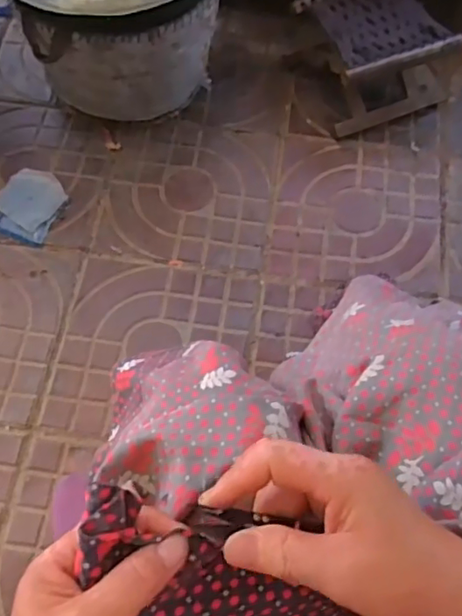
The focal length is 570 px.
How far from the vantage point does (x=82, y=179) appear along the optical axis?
1.072 metres

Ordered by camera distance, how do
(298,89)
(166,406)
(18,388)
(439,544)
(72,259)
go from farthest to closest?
(298,89)
(72,259)
(18,388)
(166,406)
(439,544)

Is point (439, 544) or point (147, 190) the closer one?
point (439, 544)

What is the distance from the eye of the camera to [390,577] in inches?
10.85

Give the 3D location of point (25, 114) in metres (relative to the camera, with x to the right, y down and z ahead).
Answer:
(-0.412, -0.389, 1.136)

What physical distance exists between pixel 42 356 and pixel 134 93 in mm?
486

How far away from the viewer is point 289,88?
118.3cm

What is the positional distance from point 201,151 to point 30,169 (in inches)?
12.85

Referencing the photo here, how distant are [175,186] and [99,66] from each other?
246mm

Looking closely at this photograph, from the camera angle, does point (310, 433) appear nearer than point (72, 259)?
Yes

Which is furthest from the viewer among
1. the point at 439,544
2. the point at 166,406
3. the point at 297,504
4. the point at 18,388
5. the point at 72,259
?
the point at 72,259

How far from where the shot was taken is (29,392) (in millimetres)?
903

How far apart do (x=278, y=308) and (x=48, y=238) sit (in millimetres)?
426

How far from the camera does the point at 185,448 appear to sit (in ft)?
1.178

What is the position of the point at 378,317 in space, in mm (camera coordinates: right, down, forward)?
(122, 8, 473)

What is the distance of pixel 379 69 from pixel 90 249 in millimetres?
603

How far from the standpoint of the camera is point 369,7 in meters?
1.068

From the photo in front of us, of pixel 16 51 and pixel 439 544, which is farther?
pixel 16 51

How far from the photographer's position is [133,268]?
100.0cm

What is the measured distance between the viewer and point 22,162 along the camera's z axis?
3.560 ft

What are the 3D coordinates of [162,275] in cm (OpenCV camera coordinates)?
(-12.0, -5.7, 99.4)

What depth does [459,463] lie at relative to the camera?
341 mm

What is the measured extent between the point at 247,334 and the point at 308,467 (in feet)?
2.189
